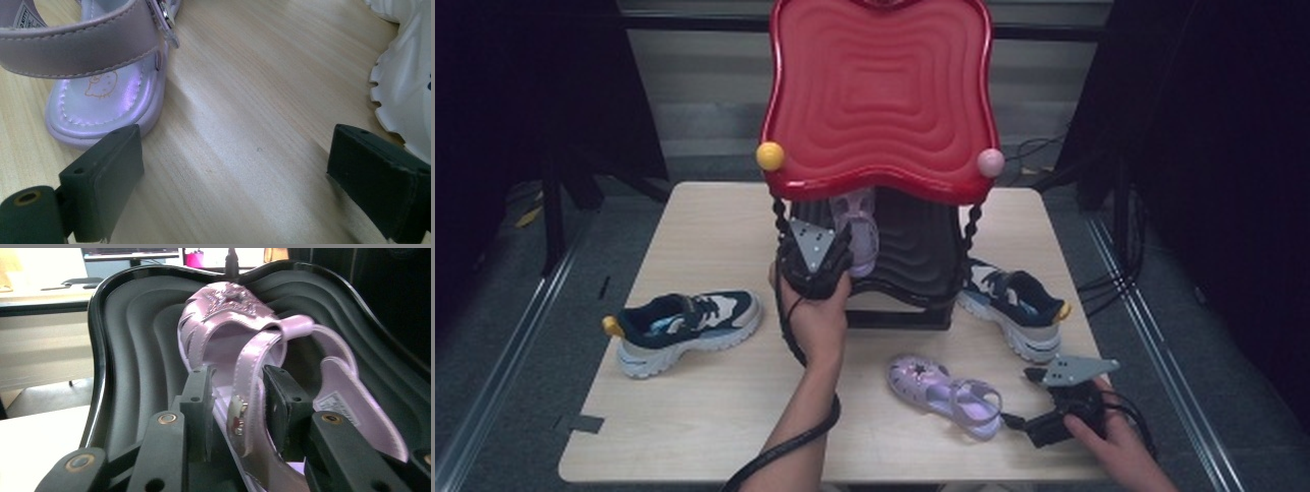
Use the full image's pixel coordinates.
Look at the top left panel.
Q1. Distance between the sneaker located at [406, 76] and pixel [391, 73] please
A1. 0.9 cm

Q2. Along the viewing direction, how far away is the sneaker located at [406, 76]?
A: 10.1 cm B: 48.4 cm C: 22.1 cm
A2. A

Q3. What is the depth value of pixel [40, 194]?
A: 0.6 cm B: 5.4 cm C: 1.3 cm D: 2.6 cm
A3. B

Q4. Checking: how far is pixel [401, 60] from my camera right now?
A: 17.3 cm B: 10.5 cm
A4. B

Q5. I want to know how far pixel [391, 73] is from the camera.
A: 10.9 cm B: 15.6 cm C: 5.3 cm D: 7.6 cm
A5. A

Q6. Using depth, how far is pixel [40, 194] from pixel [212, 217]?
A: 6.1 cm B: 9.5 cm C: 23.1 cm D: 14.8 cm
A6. A

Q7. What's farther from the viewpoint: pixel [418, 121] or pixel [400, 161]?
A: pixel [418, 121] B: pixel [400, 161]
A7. A

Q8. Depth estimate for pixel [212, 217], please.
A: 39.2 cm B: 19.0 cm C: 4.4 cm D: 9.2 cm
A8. D

